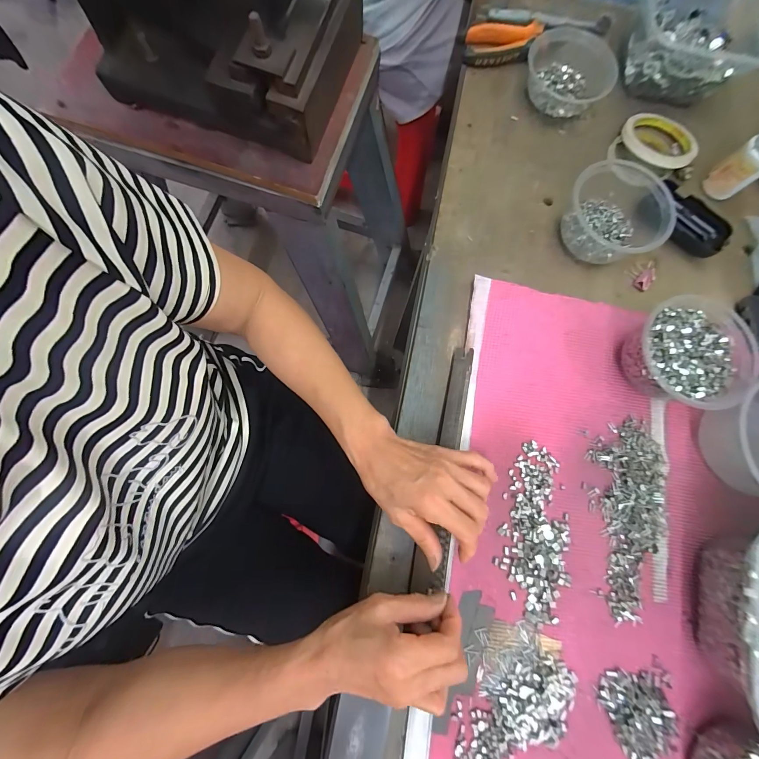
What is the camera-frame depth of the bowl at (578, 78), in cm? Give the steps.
Edges: (569, 26), (569, 118)
True size across the view: about 12.6 cm
Size in the image = 118 - 26 = 92 px
Focal length: about 330 px
Distance = focal length * true size / size in the image = 330 * 12.6 / 92 = 45.2 cm
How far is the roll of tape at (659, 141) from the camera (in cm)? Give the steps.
Edges: (622, 125), (694, 159)
True size across the view: about 10.8 cm
Size in the image = sqrt((694 - 622)^2 + (159 - 125)^2) = 80 px
Distance = focal length * true size / size in the image = 330 * 10.8 / 80 = 44.6 cm
